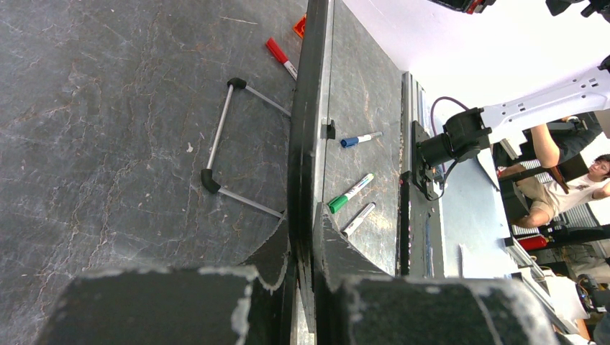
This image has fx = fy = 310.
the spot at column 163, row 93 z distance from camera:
307 mm
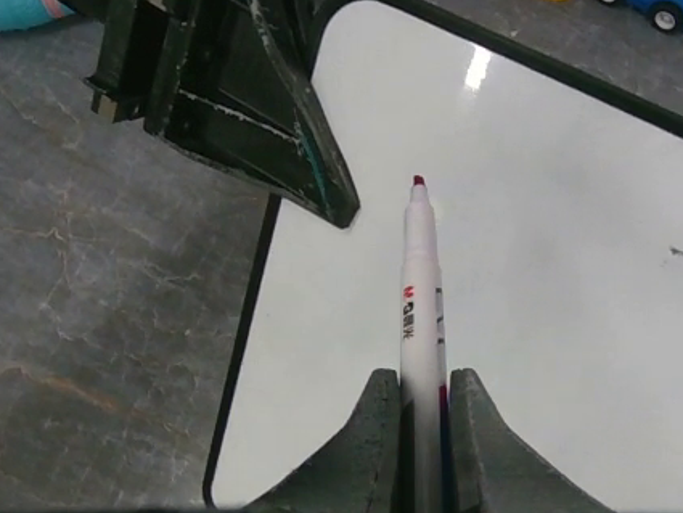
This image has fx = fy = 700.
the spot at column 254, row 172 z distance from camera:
292 mm
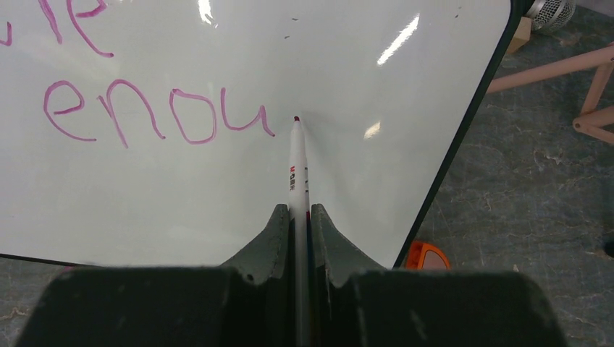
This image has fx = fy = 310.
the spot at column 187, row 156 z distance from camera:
226 mm
